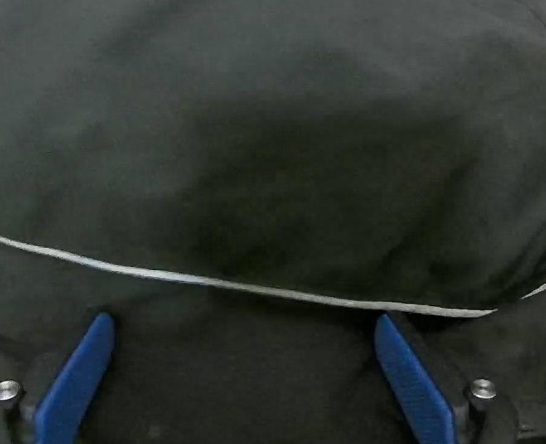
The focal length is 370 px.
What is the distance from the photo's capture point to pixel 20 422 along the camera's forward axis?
6.1 cm

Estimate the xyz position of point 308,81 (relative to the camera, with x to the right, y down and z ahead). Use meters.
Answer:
(0.012, -0.047, 0.118)

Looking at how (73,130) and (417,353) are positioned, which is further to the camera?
(73,130)

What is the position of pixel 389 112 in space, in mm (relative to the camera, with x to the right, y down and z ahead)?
(39, -36, 116)

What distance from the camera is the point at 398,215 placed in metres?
0.113

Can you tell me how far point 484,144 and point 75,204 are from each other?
14.4 centimetres

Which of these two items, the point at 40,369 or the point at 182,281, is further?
the point at 182,281

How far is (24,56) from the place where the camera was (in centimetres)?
12.1

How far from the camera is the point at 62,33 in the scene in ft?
0.400

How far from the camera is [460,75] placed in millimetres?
116

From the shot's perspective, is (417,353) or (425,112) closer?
(417,353)

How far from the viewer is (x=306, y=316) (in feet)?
0.369

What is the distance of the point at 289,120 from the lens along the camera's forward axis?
0.382ft

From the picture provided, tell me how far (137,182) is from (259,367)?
71mm

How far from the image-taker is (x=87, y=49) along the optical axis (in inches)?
4.73

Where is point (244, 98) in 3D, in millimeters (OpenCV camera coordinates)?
(-9, -40, 118)

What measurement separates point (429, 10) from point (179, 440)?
181 mm

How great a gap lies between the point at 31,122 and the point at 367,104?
124mm

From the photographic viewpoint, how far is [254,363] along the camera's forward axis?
11.0cm

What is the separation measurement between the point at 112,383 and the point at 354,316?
0.083 meters

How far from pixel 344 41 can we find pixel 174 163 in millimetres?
73
